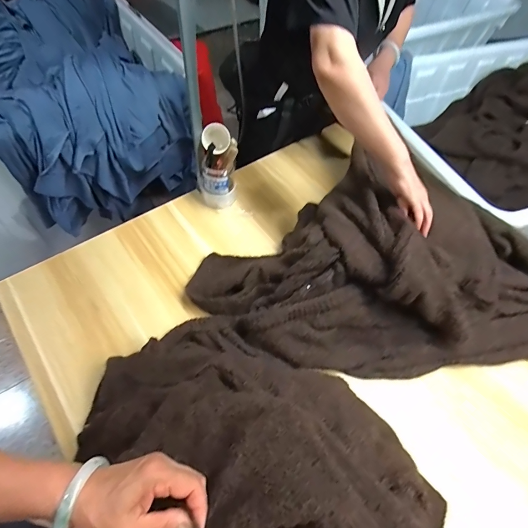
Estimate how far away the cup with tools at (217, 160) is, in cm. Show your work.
Endpoints: (217, 122), (217, 208)
Physical size: about 20.6 cm
Size in the image = 208 - 122 = 86 px
Focal length: about 340 px
Distance from the camera = focal length * physical size / size in the image = 340 * 20.6 / 86 = 81.4 cm
